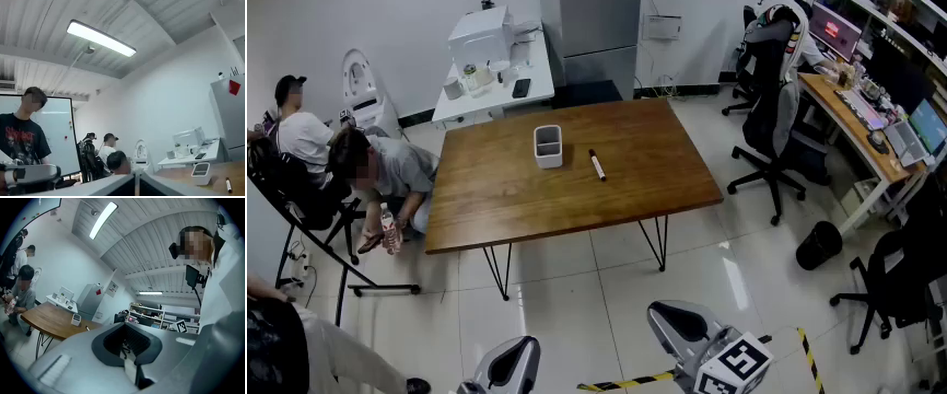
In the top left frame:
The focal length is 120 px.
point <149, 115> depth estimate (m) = 2.68
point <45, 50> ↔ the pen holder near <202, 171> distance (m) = 2.92
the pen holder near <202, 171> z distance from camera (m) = 0.55
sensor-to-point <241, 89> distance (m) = 1.09
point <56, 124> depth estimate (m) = 1.31
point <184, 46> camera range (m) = 2.29
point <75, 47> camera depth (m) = 2.38
